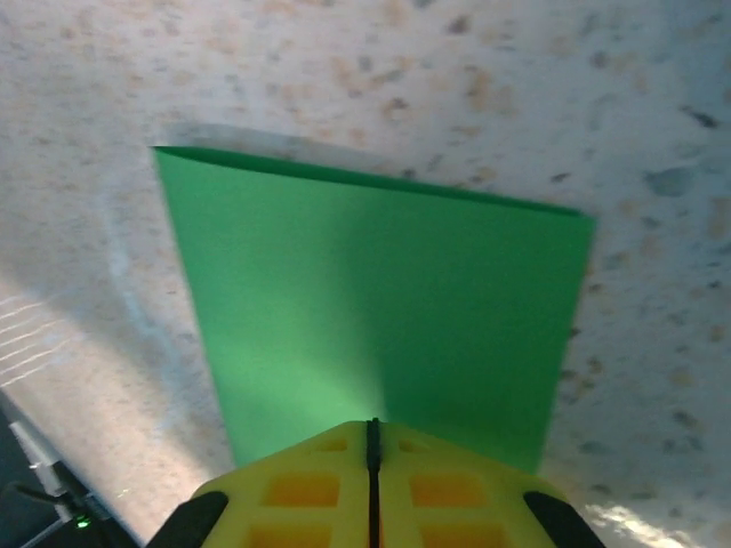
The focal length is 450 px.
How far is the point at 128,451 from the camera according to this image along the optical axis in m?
0.265

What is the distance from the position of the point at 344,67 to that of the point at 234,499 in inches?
2.63

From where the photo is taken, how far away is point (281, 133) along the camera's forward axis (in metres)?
0.086

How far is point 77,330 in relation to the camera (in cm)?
23.2

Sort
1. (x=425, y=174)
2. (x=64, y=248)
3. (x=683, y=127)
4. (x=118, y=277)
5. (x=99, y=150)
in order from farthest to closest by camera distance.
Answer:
(x=64, y=248)
(x=118, y=277)
(x=99, y=150)
(x=425, y=174)
(x=683, y=127)

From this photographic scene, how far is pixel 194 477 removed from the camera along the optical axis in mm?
206

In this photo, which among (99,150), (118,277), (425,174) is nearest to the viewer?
(425,174)

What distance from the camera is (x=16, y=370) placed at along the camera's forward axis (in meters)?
0.415

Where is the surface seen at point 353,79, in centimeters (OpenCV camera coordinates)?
(-0.2, -3.2, 7.2)

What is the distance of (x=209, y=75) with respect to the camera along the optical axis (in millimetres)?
92

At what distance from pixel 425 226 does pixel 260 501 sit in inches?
1.87

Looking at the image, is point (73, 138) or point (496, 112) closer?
point (496, 112)

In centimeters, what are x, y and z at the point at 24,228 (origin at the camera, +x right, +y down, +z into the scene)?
(-16.8, -2.4, 21.7)

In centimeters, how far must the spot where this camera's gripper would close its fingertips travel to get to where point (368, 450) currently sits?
1.9

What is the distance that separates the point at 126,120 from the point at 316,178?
0.071 meters

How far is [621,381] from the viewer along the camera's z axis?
0.064m

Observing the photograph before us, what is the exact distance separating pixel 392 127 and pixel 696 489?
7.0 cm

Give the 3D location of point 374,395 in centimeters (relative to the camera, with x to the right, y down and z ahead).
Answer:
(0.1, 2.5, 9.7)

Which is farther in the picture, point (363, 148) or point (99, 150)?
point (99, 150)

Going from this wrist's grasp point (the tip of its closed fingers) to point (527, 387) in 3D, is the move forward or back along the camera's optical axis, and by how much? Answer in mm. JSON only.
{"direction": "back", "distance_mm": 20}

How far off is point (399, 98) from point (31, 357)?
15.50 inches

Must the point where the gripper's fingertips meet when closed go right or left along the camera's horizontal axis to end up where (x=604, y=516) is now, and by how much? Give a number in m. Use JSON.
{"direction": "right", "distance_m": 0.039}

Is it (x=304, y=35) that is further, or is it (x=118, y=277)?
(x=118, y=277)

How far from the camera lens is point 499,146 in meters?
0.062

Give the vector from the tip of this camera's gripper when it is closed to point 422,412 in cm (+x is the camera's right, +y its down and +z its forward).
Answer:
(1.0, -0.8, -0.3)

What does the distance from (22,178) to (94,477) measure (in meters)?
0.306

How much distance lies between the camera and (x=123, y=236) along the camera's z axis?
0.489ft
